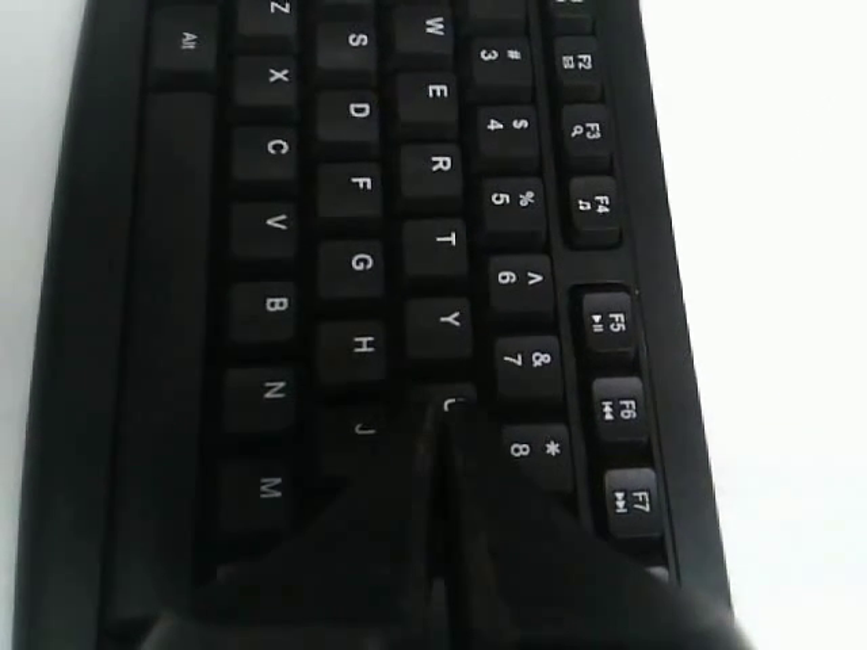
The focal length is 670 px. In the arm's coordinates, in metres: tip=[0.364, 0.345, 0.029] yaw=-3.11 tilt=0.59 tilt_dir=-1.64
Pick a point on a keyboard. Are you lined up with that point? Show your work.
Keyboard: at (339, 213)
Spot straight below the gripper: (433, 481)
Offset right in the image ≈ -0.021 m
Offset up in the image ≈ 0.058 m
Image right, in the arm's axes = (cos(yaw), sin(yaw)) = (cos(-3.11), sin(-3.11)) = (-1.000, -0.032)
Image up, in the arm's axes = (-sin(yaw), cos(yaw)) = (0.032, -1.000)
Move = offset right × image right + offset up × image up = -0.021 × (-1.000, -0.032) + 0.058 × (0.032, -1.000) = (0.023, -0.057) m
Target = tip + move = (0.364, 0.345) + (0.023, -0.057) = (0.387, 0.288) m
Length of the move = √(0.023² + (-0.057)²) = 0.061 m
Lined up (within 0.02 m)? 0.061 ≥ 0.02, so no
